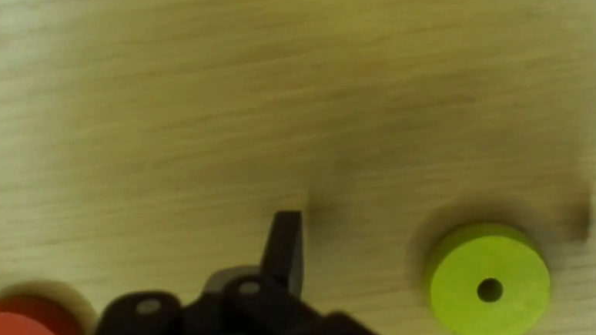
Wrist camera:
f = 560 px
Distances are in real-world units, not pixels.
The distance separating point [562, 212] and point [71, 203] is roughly 14.6 cm.
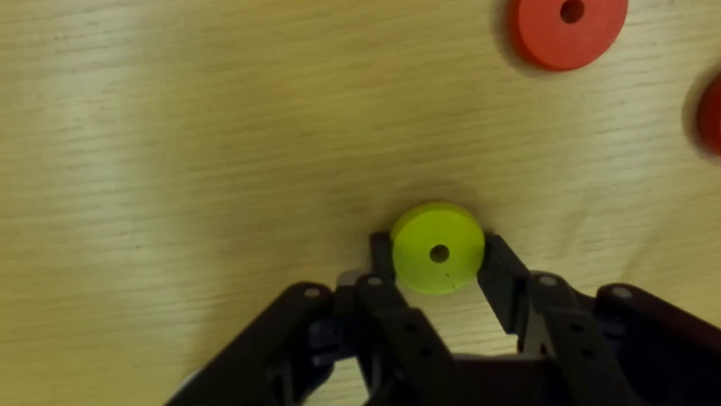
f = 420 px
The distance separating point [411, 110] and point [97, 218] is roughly 12.9 cm.
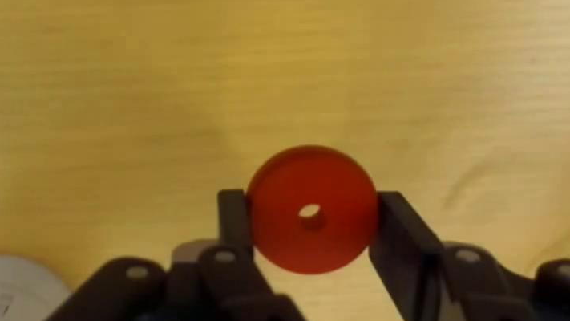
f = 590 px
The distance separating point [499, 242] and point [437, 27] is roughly 10.4 cm.
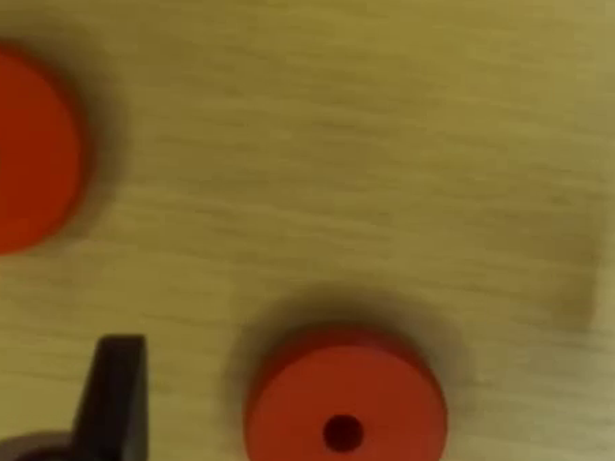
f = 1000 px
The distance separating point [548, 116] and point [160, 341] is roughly 8.0 cm.
